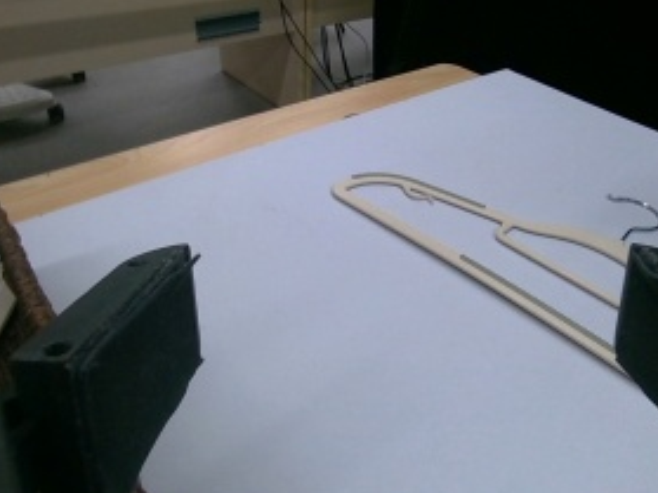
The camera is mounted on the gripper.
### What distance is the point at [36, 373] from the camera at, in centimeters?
6.3 centimeters

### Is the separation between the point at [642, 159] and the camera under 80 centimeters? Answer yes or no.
Yes

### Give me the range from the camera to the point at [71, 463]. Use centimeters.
6.6 centimeters

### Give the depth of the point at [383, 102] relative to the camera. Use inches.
25.1 inches

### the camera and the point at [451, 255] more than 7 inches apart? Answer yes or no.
Yes

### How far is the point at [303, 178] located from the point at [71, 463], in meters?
0.403 meters

